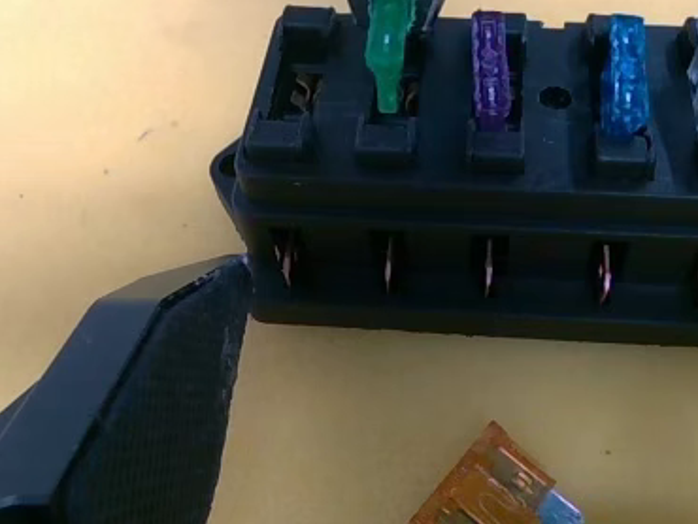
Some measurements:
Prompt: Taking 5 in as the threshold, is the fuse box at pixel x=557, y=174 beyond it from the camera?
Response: No.

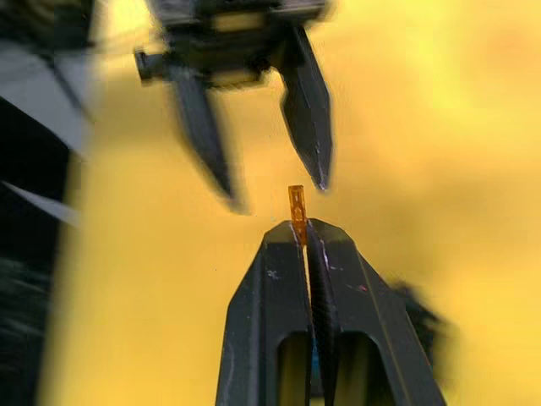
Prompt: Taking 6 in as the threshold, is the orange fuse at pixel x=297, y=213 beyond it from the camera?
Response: No.

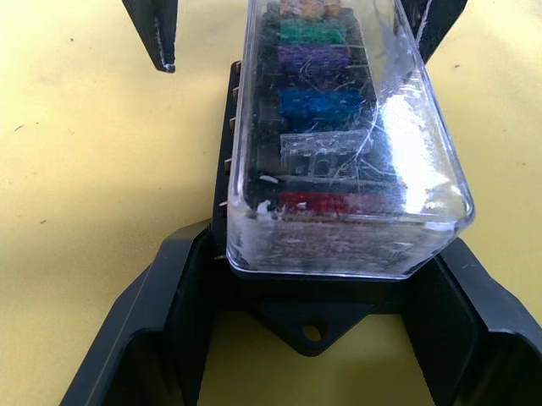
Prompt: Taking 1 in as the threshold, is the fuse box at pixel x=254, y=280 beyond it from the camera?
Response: Yes.

